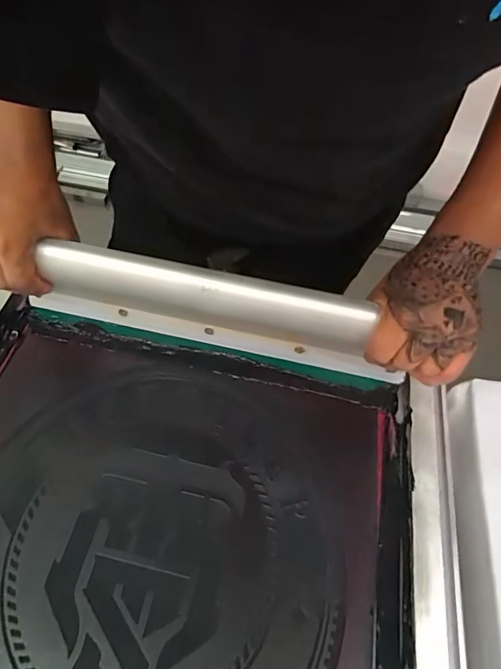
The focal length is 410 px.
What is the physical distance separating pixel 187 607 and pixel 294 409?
0.638 feet

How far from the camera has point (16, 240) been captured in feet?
1.11

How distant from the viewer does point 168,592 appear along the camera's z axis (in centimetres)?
36.6

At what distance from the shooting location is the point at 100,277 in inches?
15.70

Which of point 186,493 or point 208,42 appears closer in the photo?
point 208,42

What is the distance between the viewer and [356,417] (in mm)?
444

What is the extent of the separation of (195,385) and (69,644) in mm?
230

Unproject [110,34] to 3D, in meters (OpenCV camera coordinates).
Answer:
(-0.076, -0.164, 0.207)

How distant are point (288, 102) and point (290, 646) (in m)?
0.41

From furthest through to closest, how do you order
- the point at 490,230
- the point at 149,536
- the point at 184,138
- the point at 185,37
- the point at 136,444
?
the point at 136,444
the point at 149,536
the point at 490,230
the point at 184,138
the point at 185,37

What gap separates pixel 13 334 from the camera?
18.09 inches

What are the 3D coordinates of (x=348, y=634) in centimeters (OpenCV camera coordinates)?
(8.0, 24.3, 36.4)

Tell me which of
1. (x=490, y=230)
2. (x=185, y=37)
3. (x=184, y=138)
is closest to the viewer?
(x=185, y=37)

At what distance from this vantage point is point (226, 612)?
361mm

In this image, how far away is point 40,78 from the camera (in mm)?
196

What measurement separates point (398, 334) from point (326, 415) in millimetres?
145

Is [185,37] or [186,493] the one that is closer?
[185,37]

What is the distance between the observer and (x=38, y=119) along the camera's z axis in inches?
13.76

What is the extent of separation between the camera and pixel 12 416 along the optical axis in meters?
0.43

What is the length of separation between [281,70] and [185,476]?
35.5 cm

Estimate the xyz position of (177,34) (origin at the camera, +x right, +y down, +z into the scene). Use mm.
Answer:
(-43, -175, 222)

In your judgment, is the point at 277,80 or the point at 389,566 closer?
the point at 277,80

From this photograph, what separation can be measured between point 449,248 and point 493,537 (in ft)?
0.88
